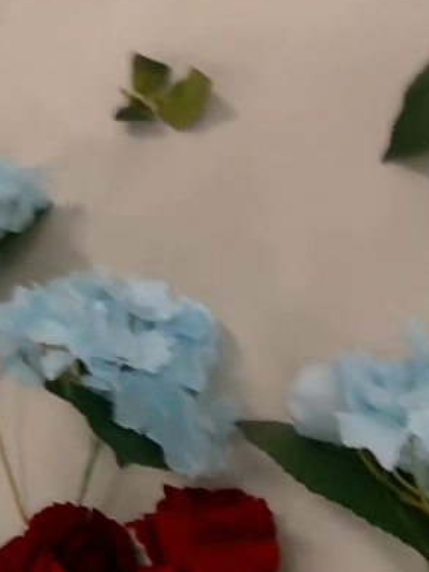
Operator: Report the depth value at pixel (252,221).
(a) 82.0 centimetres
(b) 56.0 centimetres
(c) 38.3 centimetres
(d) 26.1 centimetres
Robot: c
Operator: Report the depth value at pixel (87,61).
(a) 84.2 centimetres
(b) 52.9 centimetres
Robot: b
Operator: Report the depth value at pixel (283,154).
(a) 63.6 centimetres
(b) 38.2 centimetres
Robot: b
